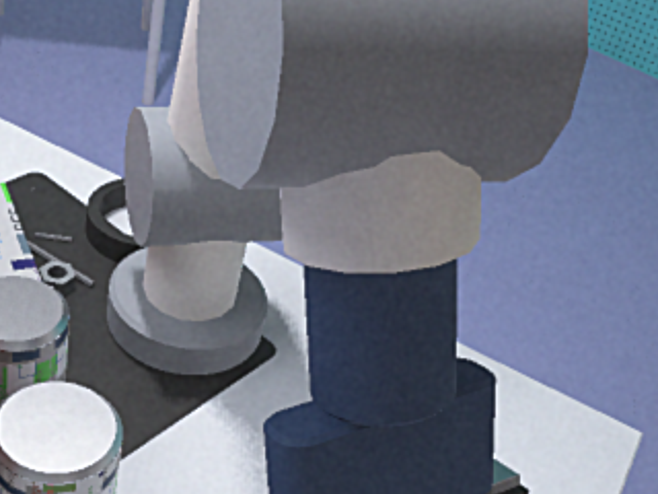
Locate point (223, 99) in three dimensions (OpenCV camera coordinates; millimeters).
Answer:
(-37, -51, 342)

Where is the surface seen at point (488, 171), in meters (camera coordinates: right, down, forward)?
(0.054, -0.025, 0.351)

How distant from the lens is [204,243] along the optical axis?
0.675m

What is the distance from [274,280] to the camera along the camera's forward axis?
0.833 metres

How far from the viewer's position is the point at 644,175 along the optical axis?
2.512 m

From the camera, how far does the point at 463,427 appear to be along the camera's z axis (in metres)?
0.400

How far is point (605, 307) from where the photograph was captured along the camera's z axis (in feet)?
6.716

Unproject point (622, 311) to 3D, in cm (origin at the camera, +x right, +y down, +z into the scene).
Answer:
(58.4, 13.5, 204.8)

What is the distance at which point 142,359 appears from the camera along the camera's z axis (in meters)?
0.714

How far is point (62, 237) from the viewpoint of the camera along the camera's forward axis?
809mm

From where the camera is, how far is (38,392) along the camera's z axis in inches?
20.94

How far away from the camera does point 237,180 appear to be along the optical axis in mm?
330
